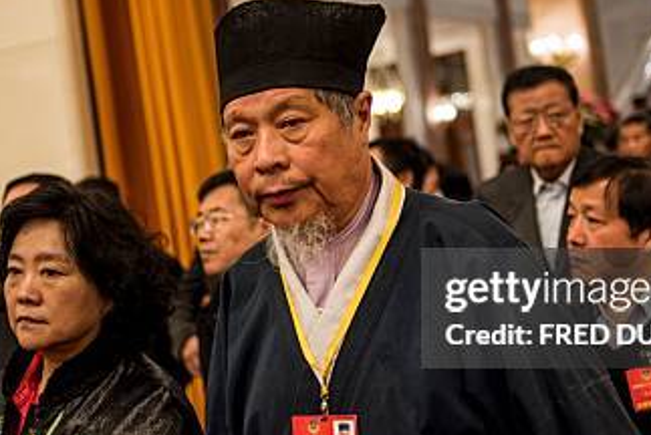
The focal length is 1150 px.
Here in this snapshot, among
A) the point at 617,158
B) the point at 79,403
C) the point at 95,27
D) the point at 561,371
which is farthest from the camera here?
the point at 95,27

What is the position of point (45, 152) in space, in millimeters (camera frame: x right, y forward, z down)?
(-1113, 4545, -260)

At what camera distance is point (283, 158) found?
4.88 ft

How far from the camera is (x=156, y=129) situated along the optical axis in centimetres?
464

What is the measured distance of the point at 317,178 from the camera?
59.1 inches

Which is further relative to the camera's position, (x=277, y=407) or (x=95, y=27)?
(x=95, y=27)

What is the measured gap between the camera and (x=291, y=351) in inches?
61.0

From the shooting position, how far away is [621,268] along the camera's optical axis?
7.25ft

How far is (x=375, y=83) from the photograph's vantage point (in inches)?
571

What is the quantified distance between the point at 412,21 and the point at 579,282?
13354 millimetres

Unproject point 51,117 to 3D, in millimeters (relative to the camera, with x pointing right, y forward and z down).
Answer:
(-1086, 4528, -395)

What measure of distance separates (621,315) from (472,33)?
628 inches

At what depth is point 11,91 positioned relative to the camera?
4.58 m

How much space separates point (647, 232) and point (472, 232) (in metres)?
0.88

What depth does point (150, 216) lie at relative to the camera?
472cm

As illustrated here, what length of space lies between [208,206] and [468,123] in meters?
15.2

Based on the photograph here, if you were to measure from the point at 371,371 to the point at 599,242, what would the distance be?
0.94 meters

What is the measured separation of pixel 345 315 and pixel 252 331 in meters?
0.18

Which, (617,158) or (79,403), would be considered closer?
(79,403)

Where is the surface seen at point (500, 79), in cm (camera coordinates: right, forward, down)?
(263, 1722, -207)

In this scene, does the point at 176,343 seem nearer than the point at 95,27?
Yes

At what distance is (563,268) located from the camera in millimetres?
2331

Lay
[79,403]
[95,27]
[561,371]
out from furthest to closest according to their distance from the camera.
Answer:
[95,27] → [79,403] → [561,371]
